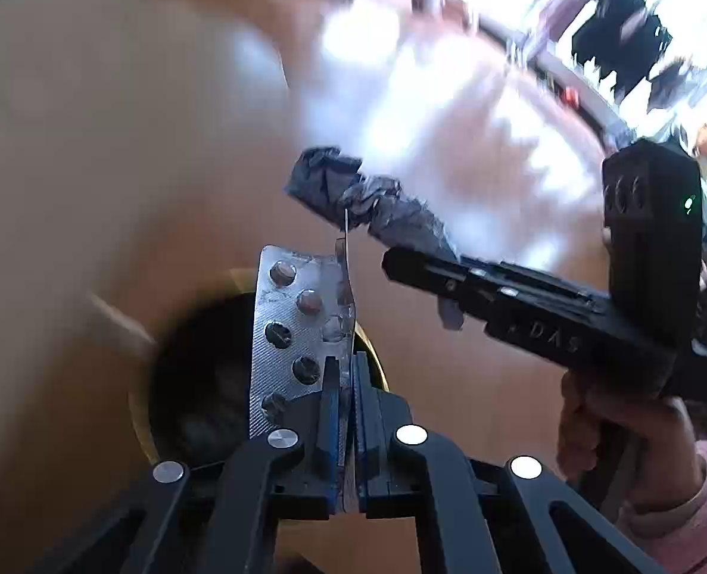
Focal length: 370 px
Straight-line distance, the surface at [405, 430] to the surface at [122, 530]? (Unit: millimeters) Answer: 66 mm
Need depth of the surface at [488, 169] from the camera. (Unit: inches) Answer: 50.7 in
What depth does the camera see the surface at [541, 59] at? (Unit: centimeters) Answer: 234.8 cm
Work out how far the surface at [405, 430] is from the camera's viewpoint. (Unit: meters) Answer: 0.081 m
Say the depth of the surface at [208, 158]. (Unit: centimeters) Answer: 17.6 cm
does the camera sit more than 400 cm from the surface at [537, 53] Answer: no
